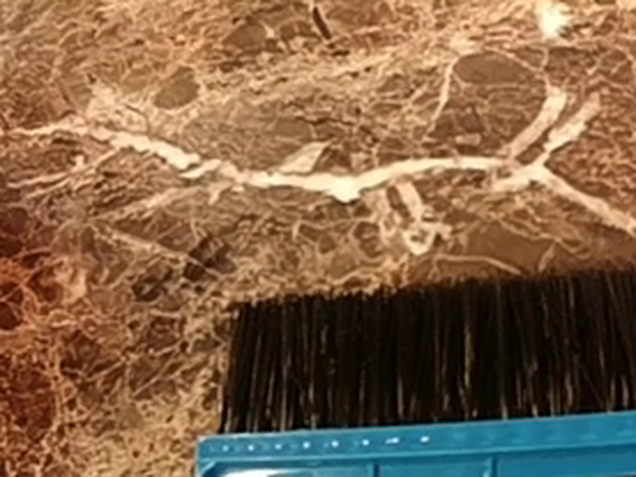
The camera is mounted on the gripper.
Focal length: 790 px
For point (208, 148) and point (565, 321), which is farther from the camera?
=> point (208, 148)
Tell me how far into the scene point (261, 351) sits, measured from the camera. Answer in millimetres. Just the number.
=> 183
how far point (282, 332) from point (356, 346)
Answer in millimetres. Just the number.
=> 20
